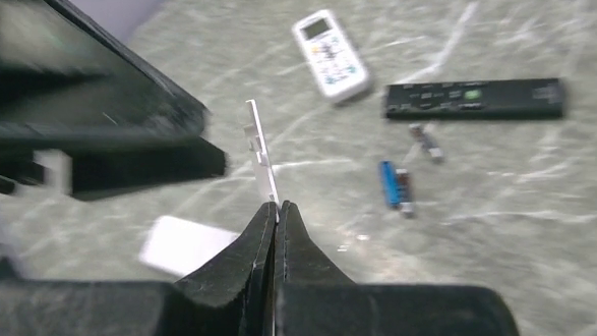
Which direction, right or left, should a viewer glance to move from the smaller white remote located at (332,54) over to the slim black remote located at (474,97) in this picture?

Right

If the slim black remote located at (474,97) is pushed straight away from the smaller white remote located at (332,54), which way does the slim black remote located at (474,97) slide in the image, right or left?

Right

